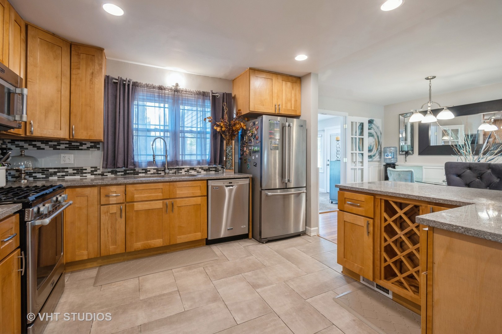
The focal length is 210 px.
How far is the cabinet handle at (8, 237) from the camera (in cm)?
109.1
